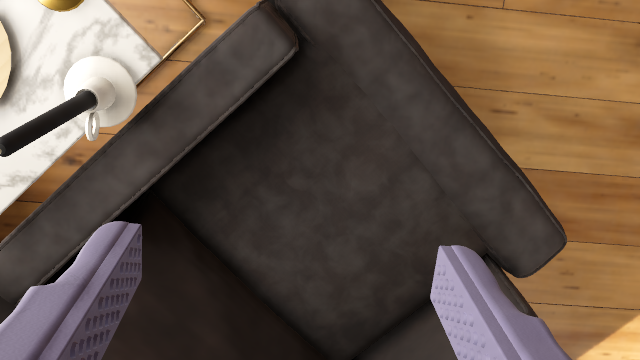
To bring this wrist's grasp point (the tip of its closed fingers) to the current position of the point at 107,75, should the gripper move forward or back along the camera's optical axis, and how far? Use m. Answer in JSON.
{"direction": "forward", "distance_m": 0.586}

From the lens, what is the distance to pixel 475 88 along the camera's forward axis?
1420 mm

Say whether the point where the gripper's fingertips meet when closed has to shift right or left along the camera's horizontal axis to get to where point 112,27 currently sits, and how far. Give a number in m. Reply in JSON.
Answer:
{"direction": "left", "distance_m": 0.250}

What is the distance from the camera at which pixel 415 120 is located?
1004 mm

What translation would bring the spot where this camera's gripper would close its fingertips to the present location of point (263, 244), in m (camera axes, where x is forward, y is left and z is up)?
(0.892, 0.092, -0.091)

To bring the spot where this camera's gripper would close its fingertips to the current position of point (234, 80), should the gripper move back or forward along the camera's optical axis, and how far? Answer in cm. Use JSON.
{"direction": "forward", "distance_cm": 63.8}

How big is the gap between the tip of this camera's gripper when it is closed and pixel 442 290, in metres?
0.042

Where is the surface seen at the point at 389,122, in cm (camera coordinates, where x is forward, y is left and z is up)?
(101.0, -11.7, 9.7)

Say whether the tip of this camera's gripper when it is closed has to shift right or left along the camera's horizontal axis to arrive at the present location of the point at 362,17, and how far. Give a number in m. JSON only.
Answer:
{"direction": "right", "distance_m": 0.076}

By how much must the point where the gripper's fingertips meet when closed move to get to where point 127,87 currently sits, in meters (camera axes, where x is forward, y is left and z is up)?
(0.593, 0.236, 0.140)

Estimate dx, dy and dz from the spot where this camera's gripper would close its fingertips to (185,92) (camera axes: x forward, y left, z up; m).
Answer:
(0.639, 0.173, 0.140)

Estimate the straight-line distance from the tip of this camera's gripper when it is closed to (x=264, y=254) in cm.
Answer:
90.9

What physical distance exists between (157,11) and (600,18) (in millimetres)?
1010

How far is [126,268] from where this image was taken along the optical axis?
0.145 metres

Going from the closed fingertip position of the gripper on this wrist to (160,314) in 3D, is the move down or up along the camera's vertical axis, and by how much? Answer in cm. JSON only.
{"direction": "down", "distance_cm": 18.7}

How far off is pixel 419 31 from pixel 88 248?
4.298ft

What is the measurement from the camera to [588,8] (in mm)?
1374

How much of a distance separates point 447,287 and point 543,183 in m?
1.446

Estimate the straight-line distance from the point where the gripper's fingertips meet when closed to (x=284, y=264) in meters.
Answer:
0.915

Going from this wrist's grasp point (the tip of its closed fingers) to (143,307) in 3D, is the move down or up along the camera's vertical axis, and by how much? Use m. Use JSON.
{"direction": "down", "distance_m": 0.174}
